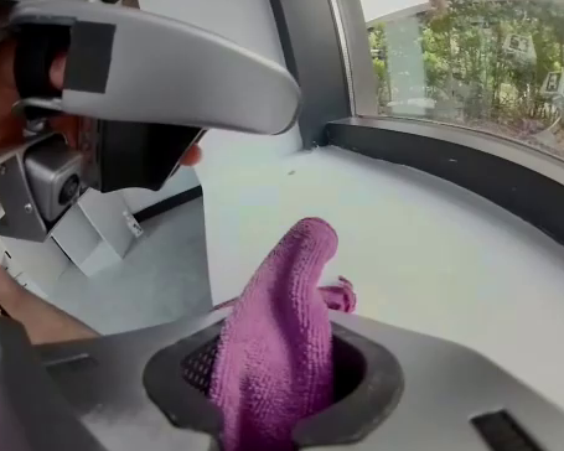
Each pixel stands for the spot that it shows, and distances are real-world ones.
The segment joining point x=189, y=197 and point x=189, y=294 has a length of 0.94 m.
The estimated depth of point x=189, y=294 from the camera is 0.69 m.
Of the pair point x=321, y=196 and point x=146, y=216, the one farther out is point x=146, y=216.
The distance separating point x=321, y=196 and point x=301, y=182 is roughly 0.06 m.
The distance from the camera to point x=189, y=197 comes out to 1.40 m.
Along the camera's viewing axis, point x=185, y=221 is 1.16 m out.
